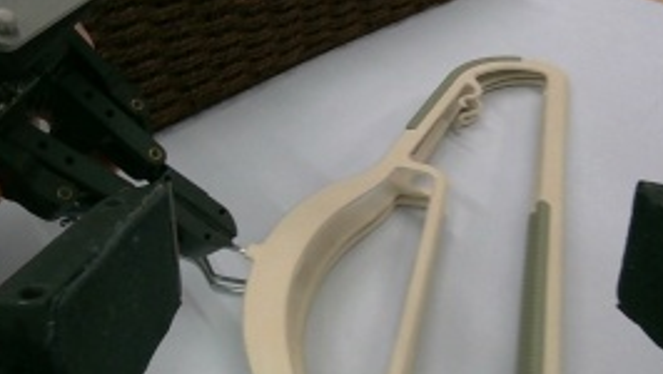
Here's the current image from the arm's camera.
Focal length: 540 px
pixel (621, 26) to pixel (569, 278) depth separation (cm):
15
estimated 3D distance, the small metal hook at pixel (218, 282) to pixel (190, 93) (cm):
15
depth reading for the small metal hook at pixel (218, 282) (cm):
27
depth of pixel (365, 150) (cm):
33
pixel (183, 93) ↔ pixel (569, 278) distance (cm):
26
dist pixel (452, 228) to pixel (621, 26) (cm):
24
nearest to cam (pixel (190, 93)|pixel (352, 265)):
pixel (352, 265)
